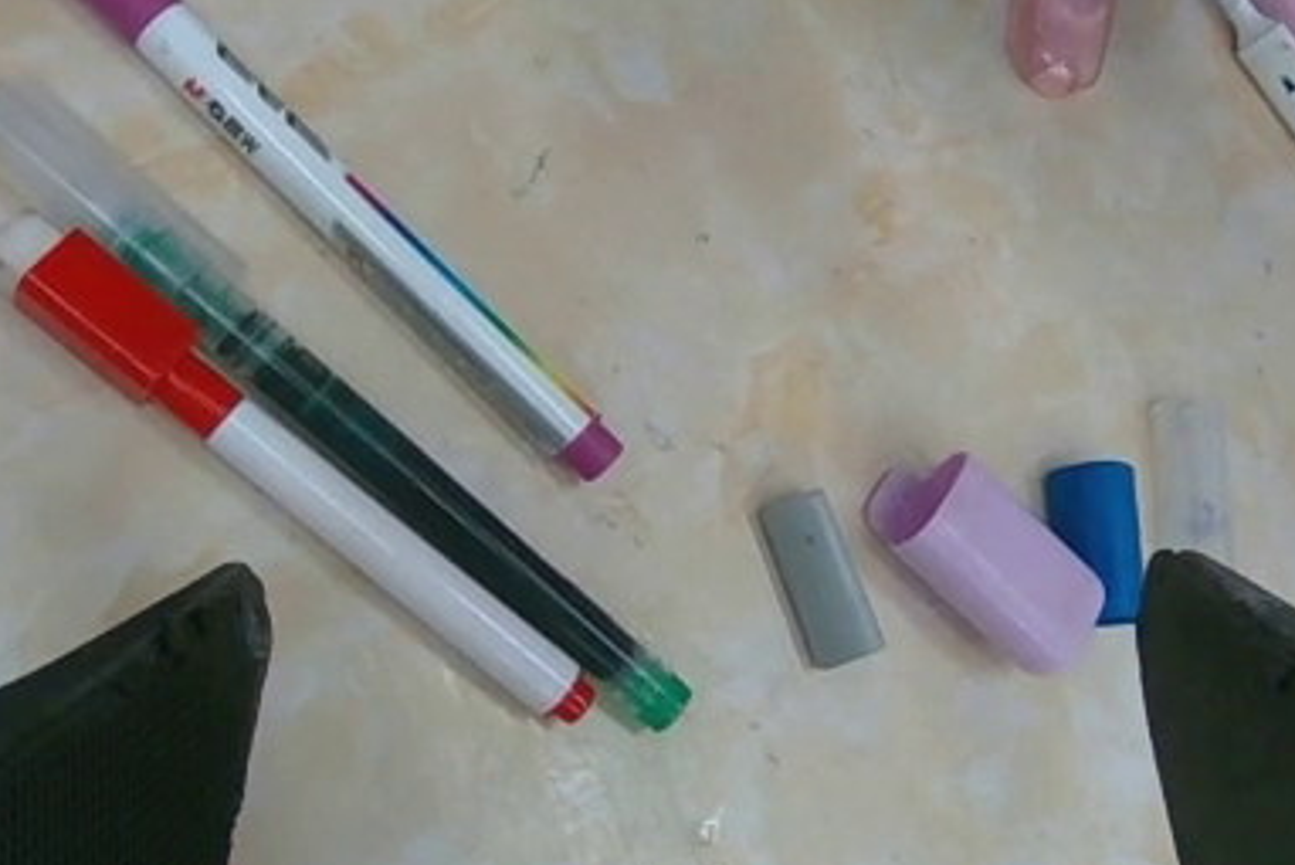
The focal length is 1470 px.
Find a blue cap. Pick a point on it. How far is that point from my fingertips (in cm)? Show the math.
Where the fingertips would meet: at (712, 591), depth ≈ 14.9 cm
Blue cap: at (1093, 486), depth ≈ 28.6 cm
Ahead = object depth - fingertip depth = 28.6 - 14.9 = 13.7 cm
Right of the fingertips ≈ 7.4 cm
Down from the fingertips ≈ -0.2 cm
Total distance = √(ahead² + right² + down²) = √(13.7² + 7.4² + (-0.2)²) = 15.6 cm
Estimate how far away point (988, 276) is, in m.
0.304
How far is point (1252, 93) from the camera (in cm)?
35.9
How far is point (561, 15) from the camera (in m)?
0.271
